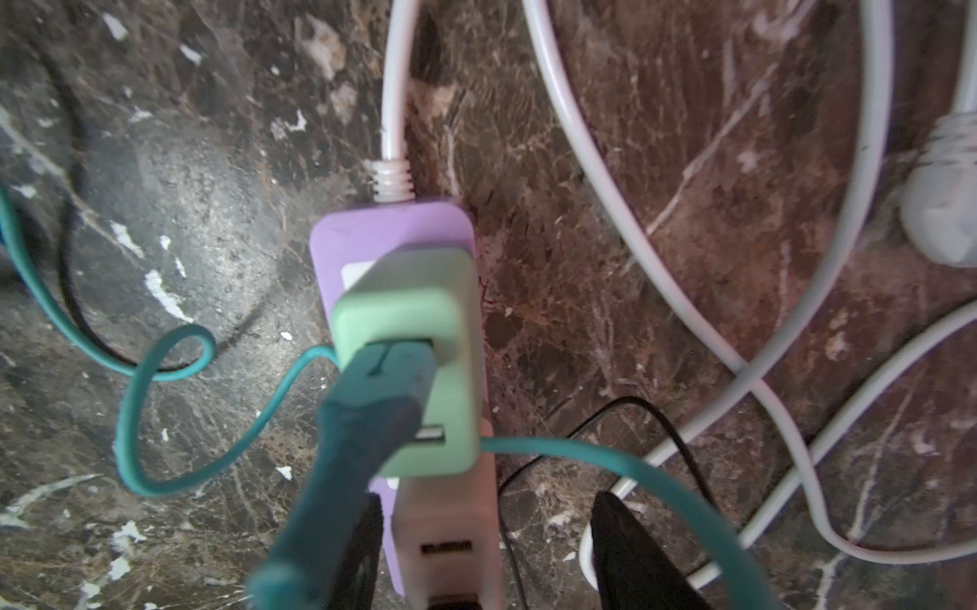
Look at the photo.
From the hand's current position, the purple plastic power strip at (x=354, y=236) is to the left.
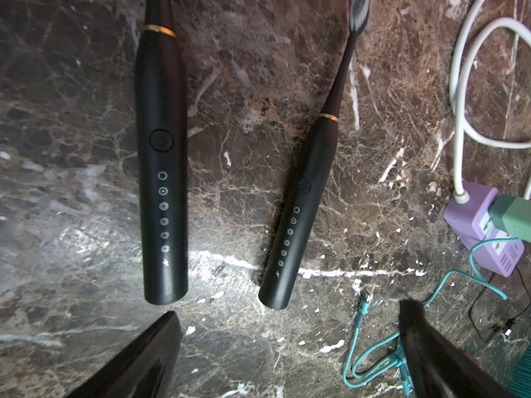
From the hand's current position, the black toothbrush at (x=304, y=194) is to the right.
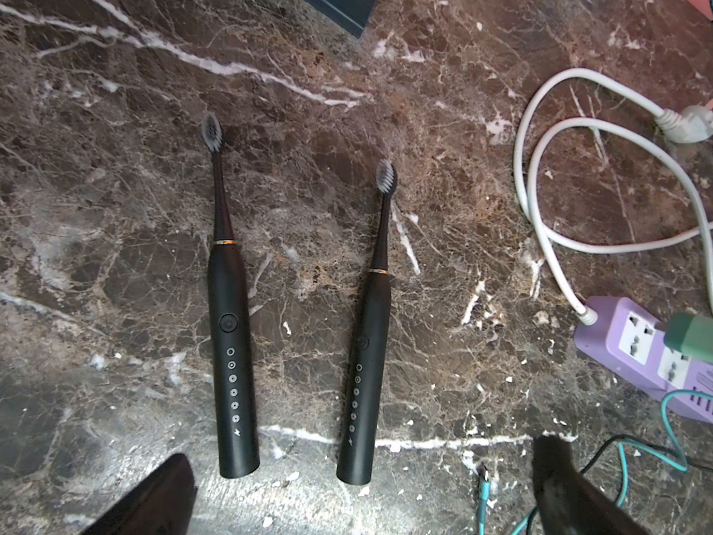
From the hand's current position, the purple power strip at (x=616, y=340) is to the right.
